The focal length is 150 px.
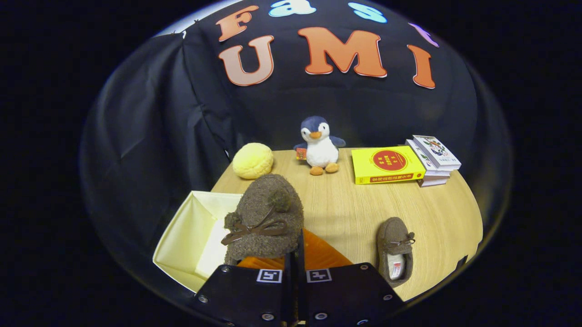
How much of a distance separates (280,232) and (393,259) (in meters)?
0.279

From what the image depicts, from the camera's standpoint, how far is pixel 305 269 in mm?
71

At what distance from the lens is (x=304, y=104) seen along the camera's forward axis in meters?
0.642

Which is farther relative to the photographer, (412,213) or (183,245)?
(412,213)

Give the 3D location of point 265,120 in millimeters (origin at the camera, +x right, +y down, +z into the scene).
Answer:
(-164, -309, 761)

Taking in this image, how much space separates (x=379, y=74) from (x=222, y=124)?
92.3 centimetres

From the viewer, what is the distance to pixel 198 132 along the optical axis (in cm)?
73.0

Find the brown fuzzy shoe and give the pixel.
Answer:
(265, 222)

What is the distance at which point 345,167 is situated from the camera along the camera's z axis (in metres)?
0.548

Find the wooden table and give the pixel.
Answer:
[346, 213]

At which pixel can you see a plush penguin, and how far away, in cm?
(318, 145), 50.6 cm

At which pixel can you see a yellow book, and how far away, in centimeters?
(387, 165), 45.0 centimeters

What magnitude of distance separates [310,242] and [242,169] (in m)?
0.467

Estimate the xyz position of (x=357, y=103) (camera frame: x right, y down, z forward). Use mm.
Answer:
(277, -341, 568)

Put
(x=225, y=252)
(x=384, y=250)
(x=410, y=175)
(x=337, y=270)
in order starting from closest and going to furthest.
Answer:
1. (x=337, y=270)
2. (x=384, y=250)
3. (x=225, y=252)
4. (x=410, y=175)

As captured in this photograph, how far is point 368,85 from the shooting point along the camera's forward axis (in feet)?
1.610

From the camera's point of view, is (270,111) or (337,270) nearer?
(337,270)

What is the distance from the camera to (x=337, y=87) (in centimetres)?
54.3

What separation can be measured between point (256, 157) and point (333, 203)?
1.034ft

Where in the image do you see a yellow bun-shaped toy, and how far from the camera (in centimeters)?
[252, 161], 51.7 centimeters

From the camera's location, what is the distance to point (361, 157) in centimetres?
52.2

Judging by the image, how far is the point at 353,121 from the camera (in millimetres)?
637

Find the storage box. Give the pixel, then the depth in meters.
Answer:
(181,241), 0.252 meters
